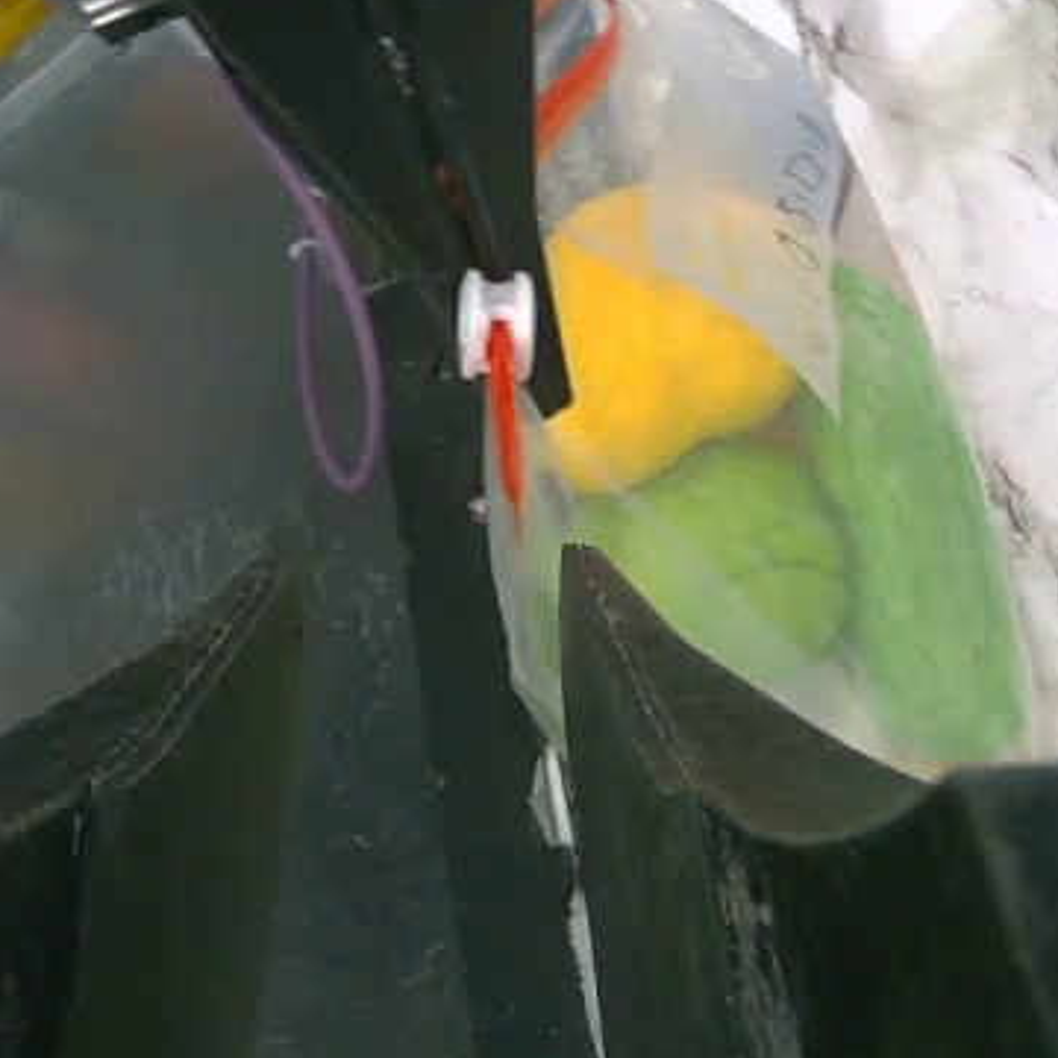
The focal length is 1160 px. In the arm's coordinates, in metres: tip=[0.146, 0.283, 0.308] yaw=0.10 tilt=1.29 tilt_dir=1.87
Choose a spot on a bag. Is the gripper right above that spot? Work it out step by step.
Bag: pixel (756, 451)
Spot straight below the gripper: (833, 686)
Error right in the image ~ -0.004 m
Error up in the image ~ 0.053 m
Image right, in the arm's axes = (cos(yaw), sin(yaw)) = (cos(0.10), sin(0.10)) = (0.995, 0.100)
Image up, in the arm's axes = (-sin(yaw), cos(yaw)) = (-0.100, 0.995)
Move = error right * image right + error up * image up = -0.004 * (0.995, 0.100) + 0.053 * (-0.100, 0.995) = (-0.009, 0.052) m
New position = tip + move = (0.146, 0.283) + (-0.009, 0.052) = (0.137, 0.335) m
Length of the move = sqrt((-0.009)**2 + 0.052**2) = 0.053 m
Lined up (within 0.02 m)? 0.053 >= 0.02, so no
